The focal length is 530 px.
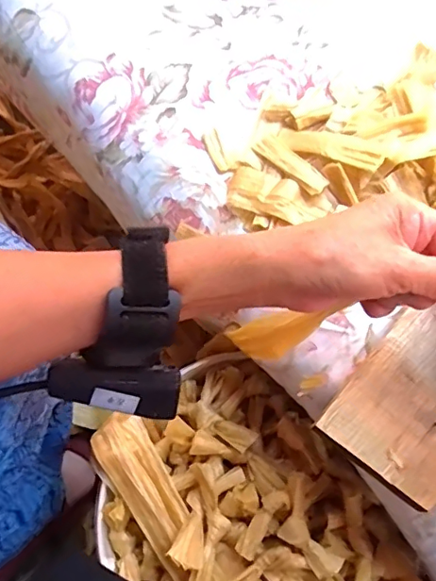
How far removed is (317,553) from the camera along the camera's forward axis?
38.0 centimetres

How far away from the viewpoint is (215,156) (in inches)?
15.99

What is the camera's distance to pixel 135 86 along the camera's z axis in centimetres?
43.4

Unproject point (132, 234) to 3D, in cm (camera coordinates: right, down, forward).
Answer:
(-4.2, -2.8, 26.4)

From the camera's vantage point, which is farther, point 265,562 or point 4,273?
point 265,562

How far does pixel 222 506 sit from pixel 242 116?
308 mm

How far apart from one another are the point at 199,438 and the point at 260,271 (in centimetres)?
21.0

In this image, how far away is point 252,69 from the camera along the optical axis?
1.428 ft

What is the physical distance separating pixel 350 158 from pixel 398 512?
0.806 feet

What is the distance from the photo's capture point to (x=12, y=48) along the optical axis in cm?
48.7

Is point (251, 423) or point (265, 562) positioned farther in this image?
point (251, 423)

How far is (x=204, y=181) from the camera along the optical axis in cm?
40.2

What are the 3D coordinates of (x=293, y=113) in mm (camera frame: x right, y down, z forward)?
(59, -136, 411)

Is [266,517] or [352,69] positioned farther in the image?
[352,69]

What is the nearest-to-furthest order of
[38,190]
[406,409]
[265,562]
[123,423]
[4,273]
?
[4,273]
[406,409]
[265,562]
[123,423]
[38,190]

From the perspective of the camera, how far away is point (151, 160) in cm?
41.8

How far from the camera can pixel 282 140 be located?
406 millimetres

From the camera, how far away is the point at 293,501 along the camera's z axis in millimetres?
387

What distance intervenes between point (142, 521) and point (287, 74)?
374mm

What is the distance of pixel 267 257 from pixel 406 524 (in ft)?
0.73

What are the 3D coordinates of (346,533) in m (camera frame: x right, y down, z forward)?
(0.102, 0.192, 0.408)

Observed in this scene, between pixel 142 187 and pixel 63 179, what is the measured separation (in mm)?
384

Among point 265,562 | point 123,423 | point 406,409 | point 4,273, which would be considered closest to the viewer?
point 4,273
